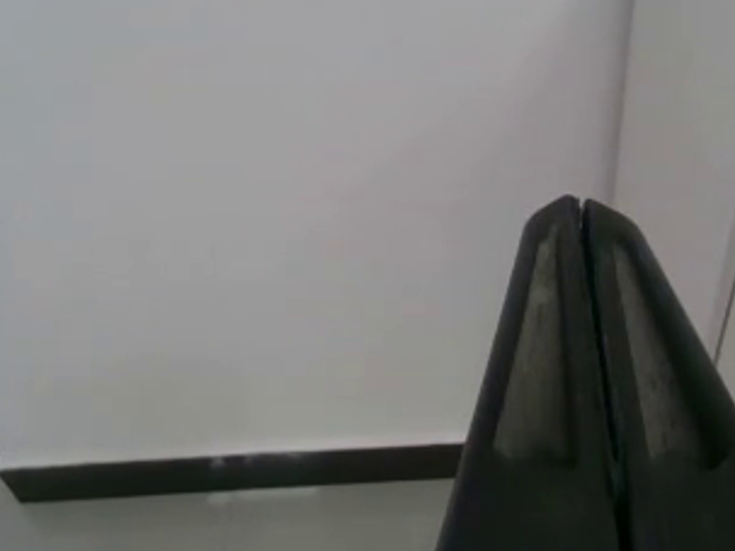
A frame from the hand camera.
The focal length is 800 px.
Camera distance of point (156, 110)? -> 24.9 inches
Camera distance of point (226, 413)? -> 35.0 inches
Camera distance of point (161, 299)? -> 30.4 inches
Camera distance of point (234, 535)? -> 36.8 inches
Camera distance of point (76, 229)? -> 28.3 inches
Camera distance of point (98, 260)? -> 29.2 inches
